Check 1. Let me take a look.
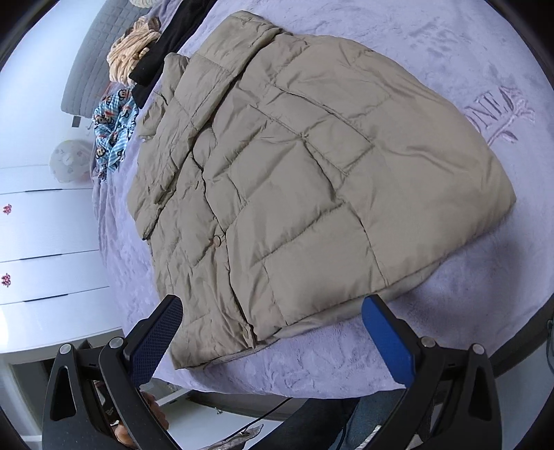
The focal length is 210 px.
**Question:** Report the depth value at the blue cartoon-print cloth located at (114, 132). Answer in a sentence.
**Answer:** The camera is 65.7 centimetres from the blue cartoon-print cloth located at (114, 132).

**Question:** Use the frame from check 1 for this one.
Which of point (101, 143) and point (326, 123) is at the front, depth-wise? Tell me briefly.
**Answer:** Point (326, 123), by the look of it.

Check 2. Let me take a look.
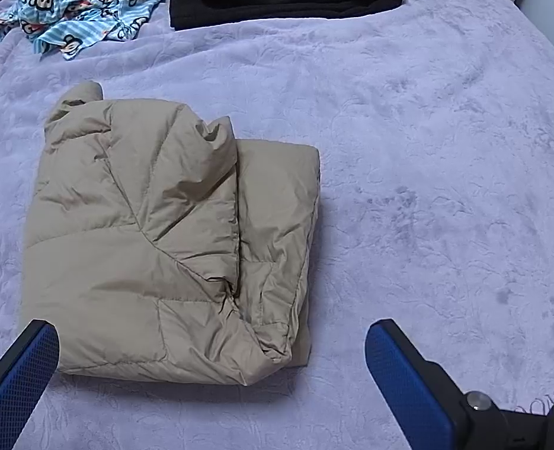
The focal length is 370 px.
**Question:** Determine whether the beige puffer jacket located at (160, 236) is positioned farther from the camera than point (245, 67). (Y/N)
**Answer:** N

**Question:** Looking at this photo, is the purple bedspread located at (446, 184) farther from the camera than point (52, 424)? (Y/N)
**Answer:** Y

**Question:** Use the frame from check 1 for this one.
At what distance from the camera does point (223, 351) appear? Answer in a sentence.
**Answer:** The depth is 25.4 centimetres.

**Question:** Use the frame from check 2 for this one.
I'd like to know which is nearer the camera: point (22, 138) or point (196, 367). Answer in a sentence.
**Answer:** Point (196, 367) is the nearer one.

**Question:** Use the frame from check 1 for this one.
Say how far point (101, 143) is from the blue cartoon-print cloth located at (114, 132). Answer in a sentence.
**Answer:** My estimate is 7.7 centimetres.

